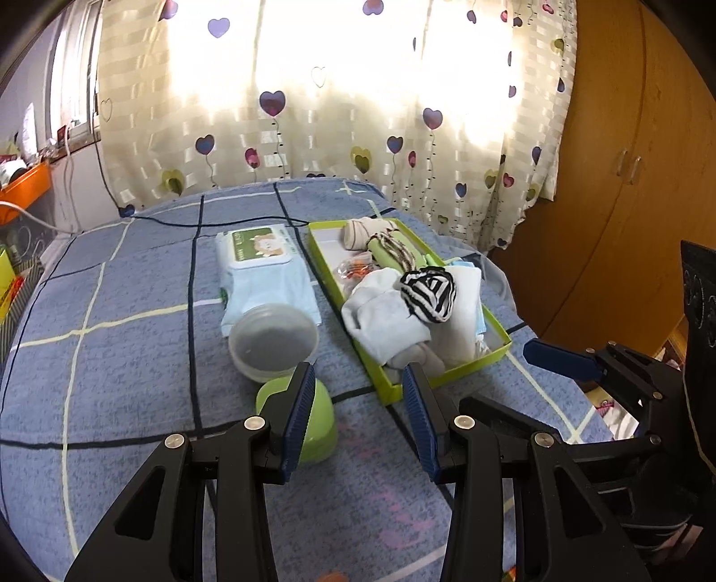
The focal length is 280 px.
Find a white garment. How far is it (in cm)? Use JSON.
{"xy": [376, 316], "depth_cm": 22.1}
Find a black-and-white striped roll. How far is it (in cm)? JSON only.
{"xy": [428, 289], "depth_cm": 24.2}
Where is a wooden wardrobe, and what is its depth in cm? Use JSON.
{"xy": [570, 257], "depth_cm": 73.2}
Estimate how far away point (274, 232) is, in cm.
30.4
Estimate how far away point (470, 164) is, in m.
0.718
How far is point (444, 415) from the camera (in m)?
0.082
